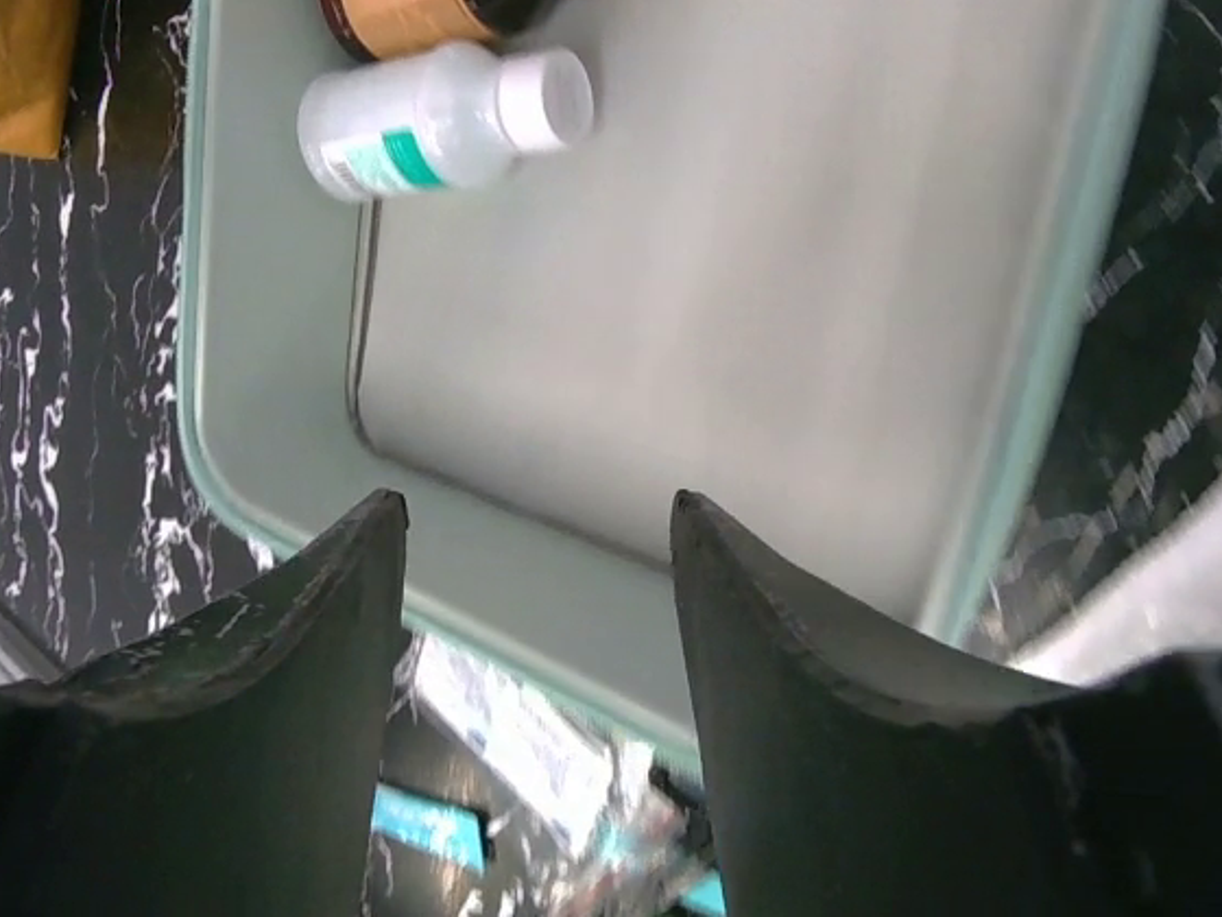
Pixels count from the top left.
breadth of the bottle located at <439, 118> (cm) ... 4.1
